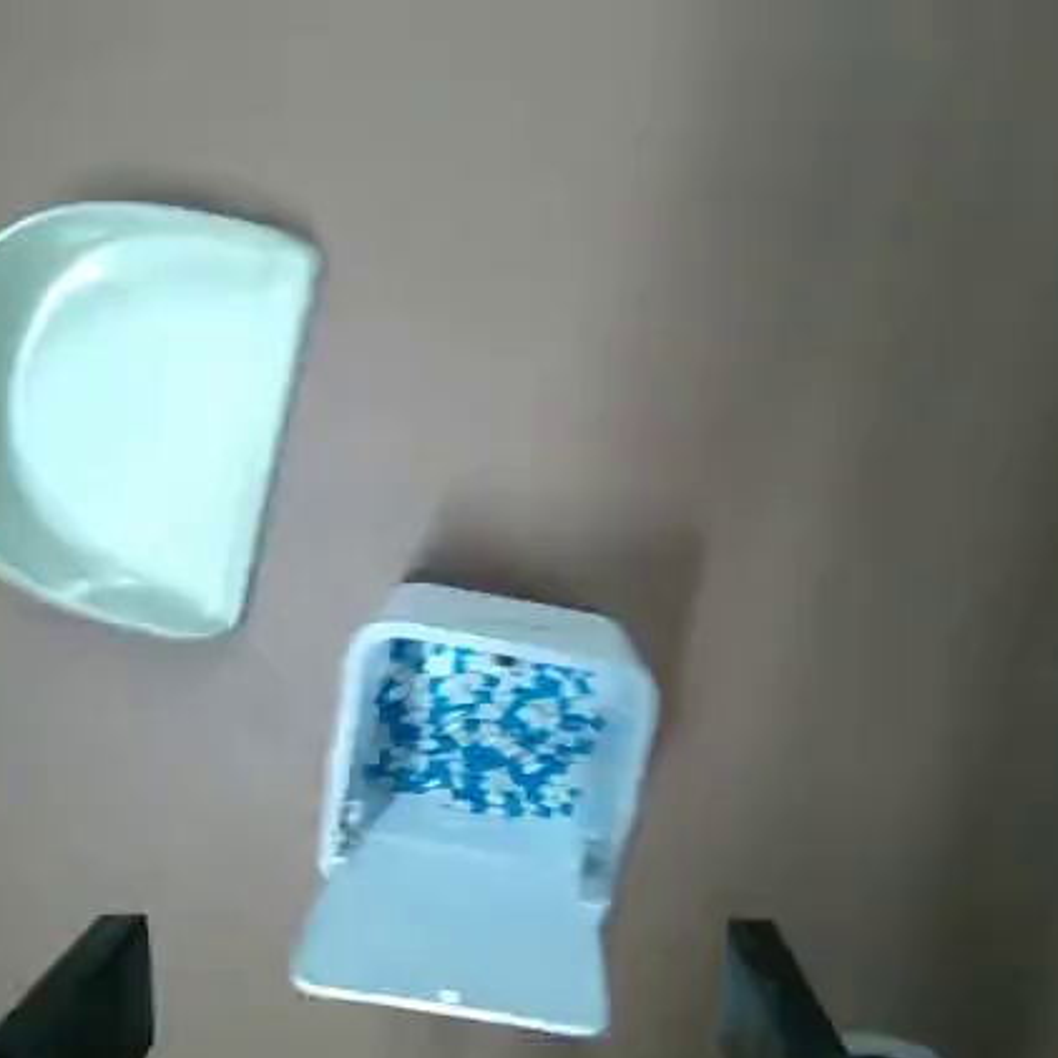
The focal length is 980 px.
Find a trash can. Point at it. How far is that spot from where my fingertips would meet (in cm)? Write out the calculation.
Where the fingertips would meet: pixel (442, 933), depth ≈ 15.6 cm
Trash can: pixel (478, 807), depth ≈ 60.1 cm
Ahead = object depth − fingertip depth = 60.1 − 15.6 = 44.5 cm
Right of the fingertips ≈ -0.1 cm
Down from the fingertips ≈ 6.7 cm
Total distance = √(ahead² + right² + down²) = √(44.5² + (-0.1)² + 6.7²) = 45.0 cm
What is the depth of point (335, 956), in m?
0.407
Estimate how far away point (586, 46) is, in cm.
50.5
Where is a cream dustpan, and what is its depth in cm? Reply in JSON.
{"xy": [139, 415], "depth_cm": 55.8}
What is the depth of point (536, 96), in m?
0.511
